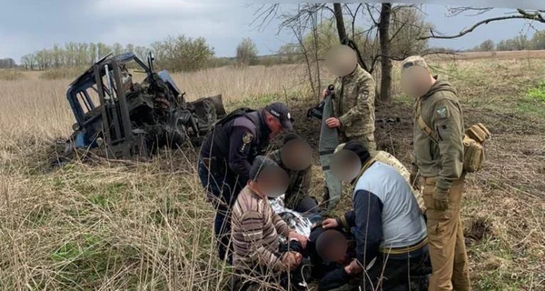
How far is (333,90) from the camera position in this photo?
483 centimetres

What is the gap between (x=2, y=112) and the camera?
12.3 m

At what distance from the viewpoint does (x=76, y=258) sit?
3475mm

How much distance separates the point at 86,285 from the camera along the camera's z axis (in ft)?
10.9

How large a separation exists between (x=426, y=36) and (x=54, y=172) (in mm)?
6716

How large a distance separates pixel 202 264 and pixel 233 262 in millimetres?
203

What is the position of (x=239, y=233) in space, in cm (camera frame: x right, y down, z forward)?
(-21, 56, 310)

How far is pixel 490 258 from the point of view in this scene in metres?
3.52

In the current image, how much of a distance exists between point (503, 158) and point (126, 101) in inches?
216

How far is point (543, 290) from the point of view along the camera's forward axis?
3.10m

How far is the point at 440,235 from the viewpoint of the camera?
293cm

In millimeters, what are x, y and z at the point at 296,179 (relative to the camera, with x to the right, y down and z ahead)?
(227, 321, 4582)

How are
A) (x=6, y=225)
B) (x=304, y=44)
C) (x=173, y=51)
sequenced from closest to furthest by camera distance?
(x=6, y=225) → (x=304, y=44) → (x=173, y=51)

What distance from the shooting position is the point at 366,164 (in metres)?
2.97

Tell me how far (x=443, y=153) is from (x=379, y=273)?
33.1 inches

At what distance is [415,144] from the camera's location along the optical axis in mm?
3197

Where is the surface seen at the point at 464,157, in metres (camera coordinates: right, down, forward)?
(1.15, 0.07, 2.92)

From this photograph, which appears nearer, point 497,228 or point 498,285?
point 498,285

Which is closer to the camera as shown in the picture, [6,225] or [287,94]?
[6,225]

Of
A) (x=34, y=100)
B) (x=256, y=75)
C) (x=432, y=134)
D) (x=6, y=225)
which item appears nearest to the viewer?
(x=432, y=134)

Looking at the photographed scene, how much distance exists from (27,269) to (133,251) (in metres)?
0.66

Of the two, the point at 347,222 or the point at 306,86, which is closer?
the point at 347,222

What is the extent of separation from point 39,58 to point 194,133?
25784 millimetres
